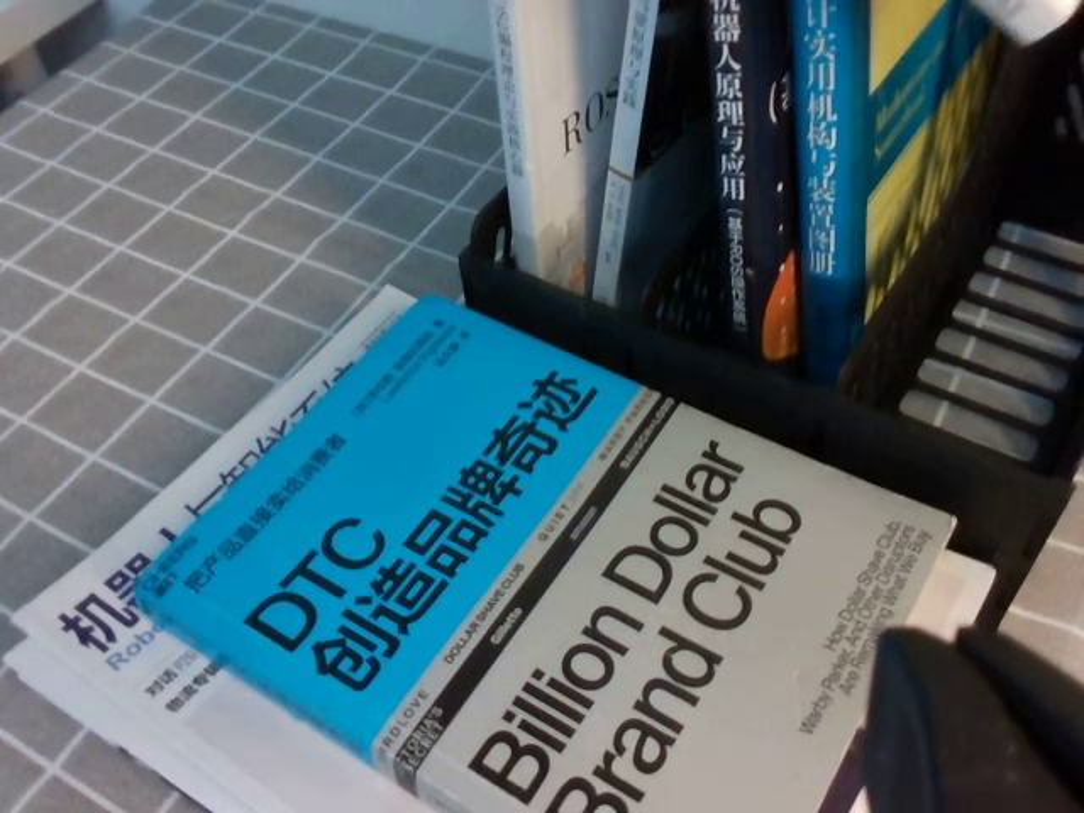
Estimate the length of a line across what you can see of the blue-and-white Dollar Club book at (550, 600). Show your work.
True span ≈ 23.4 cm
Endpoints: (251, 472), (855, 731)
Apparent span = √((855 - 251)² + (731 - 472)²) = 657 px
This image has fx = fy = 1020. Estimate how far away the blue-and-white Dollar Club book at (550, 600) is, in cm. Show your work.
Distance from the camera = focal length · true span / apparent span = 1020 · 23.4 / 657 = 36.3 cm
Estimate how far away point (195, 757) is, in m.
0.345
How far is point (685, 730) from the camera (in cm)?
32.2
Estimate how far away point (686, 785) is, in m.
0.312
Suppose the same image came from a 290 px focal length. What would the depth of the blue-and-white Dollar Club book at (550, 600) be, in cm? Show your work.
Distance from the camera = focal length · true span / apparent span = 290 · 23.4 / 657 = 10.3 cm
